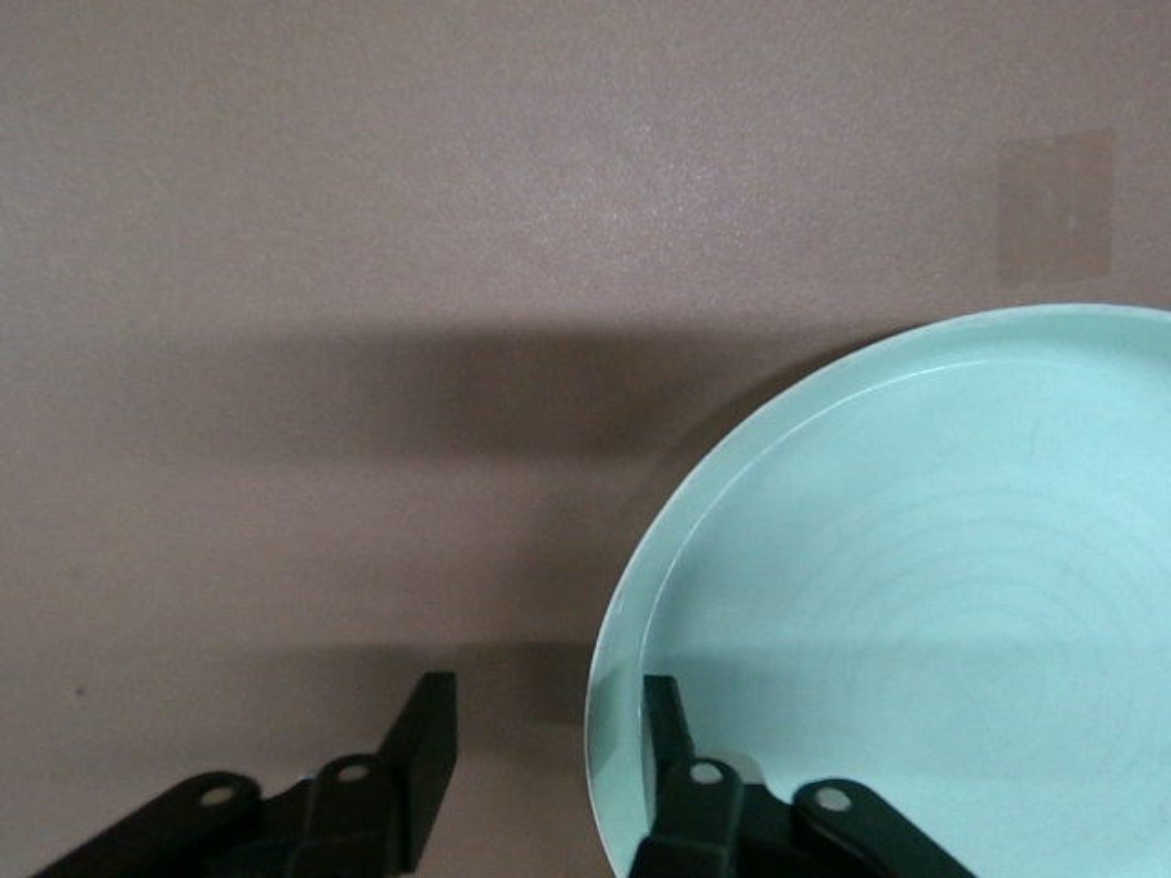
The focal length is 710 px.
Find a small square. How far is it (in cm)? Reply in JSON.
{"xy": [1054, 182], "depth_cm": 14.8}
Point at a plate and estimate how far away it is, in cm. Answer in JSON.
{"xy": [901, 593], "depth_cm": 16.6}
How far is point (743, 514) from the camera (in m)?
0.161
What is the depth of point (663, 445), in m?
0.163
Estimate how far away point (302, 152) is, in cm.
15.2
